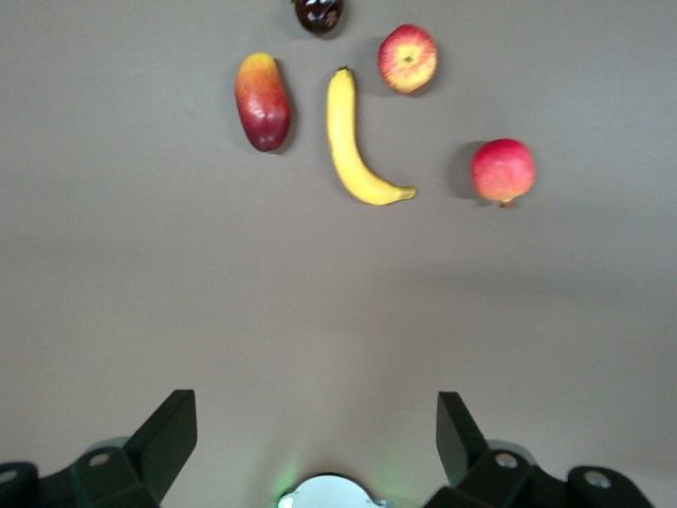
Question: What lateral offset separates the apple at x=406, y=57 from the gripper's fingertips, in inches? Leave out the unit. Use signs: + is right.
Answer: 3.4

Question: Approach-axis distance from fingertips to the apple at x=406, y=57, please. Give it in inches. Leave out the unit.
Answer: 13.2

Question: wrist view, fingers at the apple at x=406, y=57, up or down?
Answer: up

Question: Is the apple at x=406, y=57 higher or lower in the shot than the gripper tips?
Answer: higher

